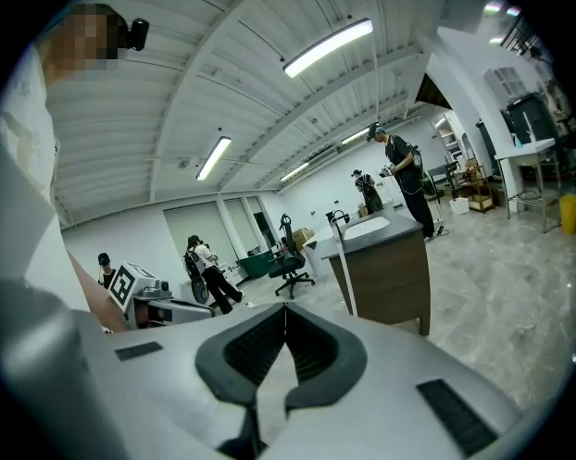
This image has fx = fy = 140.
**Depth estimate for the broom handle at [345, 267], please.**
Around 22.9 in.

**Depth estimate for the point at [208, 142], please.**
Around 80.8 in.

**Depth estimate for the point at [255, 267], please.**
Around 136.7 in.

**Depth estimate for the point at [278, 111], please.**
Around 81.7 in.

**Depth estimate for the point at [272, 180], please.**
Around 178.7 in.

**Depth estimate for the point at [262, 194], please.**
Around 199.3 in.

